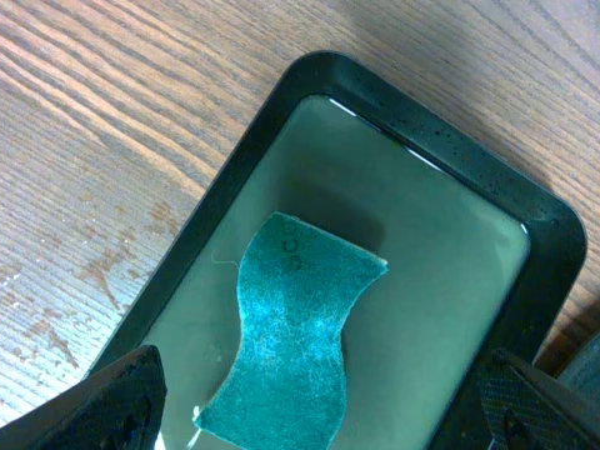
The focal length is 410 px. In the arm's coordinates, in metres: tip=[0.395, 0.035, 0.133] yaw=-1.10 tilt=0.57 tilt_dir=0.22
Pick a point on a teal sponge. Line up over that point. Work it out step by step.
Teal sponge: at (296, 338)
Going straight down, the gripper lands at: (287, 312)
Error right in the image ≈ 0.005 m
Error up in the image ≈ -0.013 m
Image right, in the arm's axes = (cos(yaw), sin(yaw)) = (cos(-1.10), sin(-1.10)) = (0.454, -0.891)
Image up, in the arm's axes = (-sin(yaw), cos(yaw)) = (0.891, 0.454)
Move = error right × image right + error up × image up = 0.005 × (0.454, -0.891) + (-0.013) × (0.891, 0.454) = (-0.009, -0.010) m
Goal = tip + move = (0.395, 0.035) + (-0.009, -0.010) = (0.386, 0.025) m
Distance to move = √((-0.009)² + (-0.010)²) = 0.013 m
Lined up already (within 0.02 m)? 0.013 < 0.02, so yes
